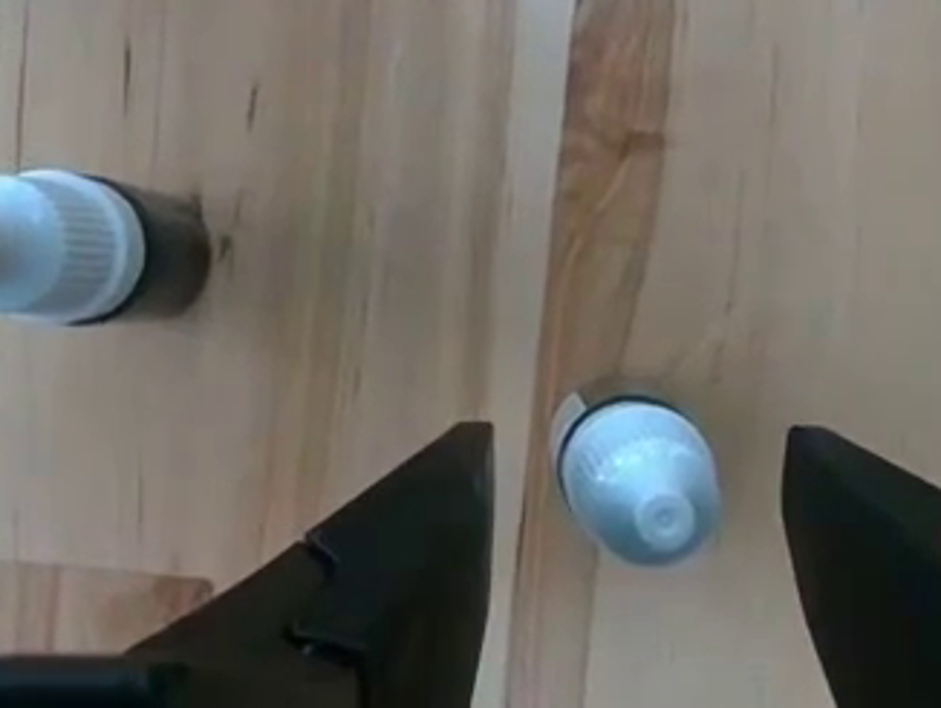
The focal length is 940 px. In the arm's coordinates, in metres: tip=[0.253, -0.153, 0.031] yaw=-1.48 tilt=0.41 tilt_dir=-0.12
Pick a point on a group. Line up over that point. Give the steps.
Group: pixel (633, 478)
Spot straight below the gripper: (656, 475)
Gap right in the picture ≈ -0.005 m
Gap up in the picture ≈ 0.001 m
Picture right, in the arm's axes = (cos(yaw), sin(yaw)) = (cos(-1.48), sin(-1.48)) = (0.091, -0.996)
Picture up, in the arm's axes = (-sin(yaw), cos(yaw)) = (0.996, 0.091)
Move = gap right × picture right + gap up × picture up = -0.005 × (0.091, -0.996) + 0.001 × (0.996, 0.091) = (0.001, 0.005) m
Target = tip + move = (0.253, -0.153) + (0.001, 0.005) = (0.254, -0.148) m
Length of the move = √(0.001² + 0.005²) = 0.005 m
Lined up before the move (within 0.02 m)? 0.005 < 0.02, so yes
